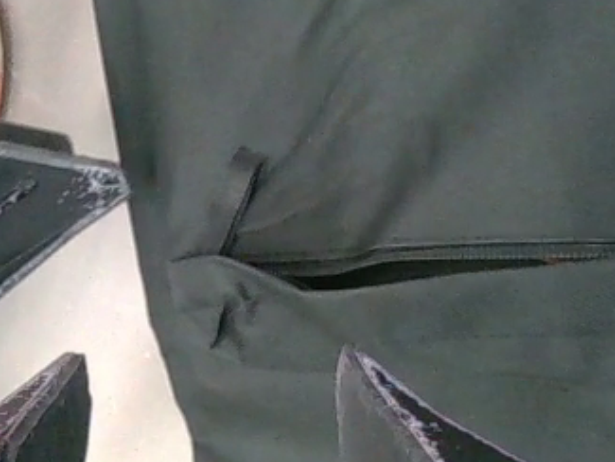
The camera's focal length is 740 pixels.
Q1. Straight-line distance, the spot at pixel column 131, row 377 to the spot at pixel column 241, row 29 (centimeters)? Digits only.
A1. 21.3

Q2. Camera-to-spot at pixel column 131, row 377 range (centimeters)? Digits only.
A2. 40.2

Q3. Estimate the distance between the camera and the spot at pixel column 228, row 72. (in centimeters) Digits only.
A3. 27.9

Q4. Compute the depth of the spot at pixel column 385, row 93 in camera coordinates. (in centimeters) Digits only.
A4. 24.7

Q5. Taking depth into account, what's the distance between the spot at pixel column 220, row 279 and the spot at pixel column 385, row 93 (centimeters)? Digits only.
A5. 8.8

